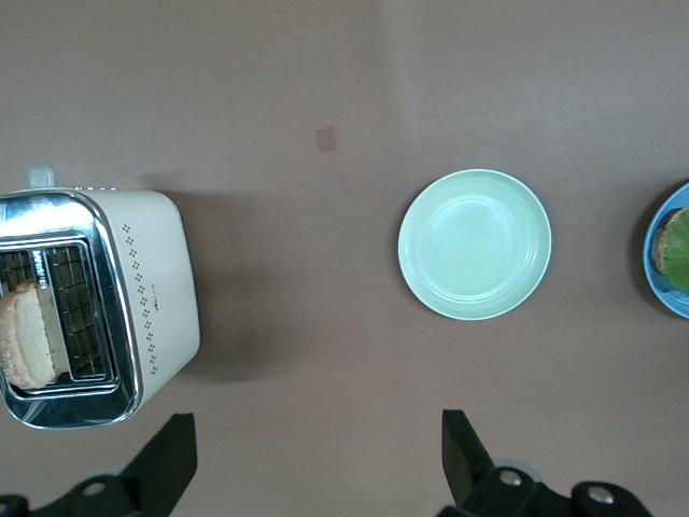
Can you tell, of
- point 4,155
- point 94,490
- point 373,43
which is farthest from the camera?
point 4,155

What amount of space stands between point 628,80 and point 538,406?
1.483 feet

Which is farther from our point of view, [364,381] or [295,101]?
[364,381]

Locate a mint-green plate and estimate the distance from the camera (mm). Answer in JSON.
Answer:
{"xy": [475, 246], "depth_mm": 559}

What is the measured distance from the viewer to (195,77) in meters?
0.544

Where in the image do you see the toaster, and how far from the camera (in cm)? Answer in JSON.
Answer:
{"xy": [156, 291], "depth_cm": 47.2}

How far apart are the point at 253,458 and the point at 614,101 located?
2.316 feet

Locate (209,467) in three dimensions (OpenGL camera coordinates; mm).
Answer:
(-214, -316, -639)

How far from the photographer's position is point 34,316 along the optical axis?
1.325 feet

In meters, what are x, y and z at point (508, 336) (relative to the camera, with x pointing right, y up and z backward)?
(0.225, -0.103, -0.584)

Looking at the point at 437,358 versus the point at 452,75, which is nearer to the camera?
the point at 452,75

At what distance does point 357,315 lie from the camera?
0.588 metres

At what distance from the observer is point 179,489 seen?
0.136m

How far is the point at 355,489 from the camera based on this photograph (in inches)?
24.99

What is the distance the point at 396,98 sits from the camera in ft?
1.765

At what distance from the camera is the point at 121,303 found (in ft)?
1.353

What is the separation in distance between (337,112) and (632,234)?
425 mm

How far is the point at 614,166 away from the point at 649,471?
0.448 metres

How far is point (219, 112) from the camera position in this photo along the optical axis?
0.550 m
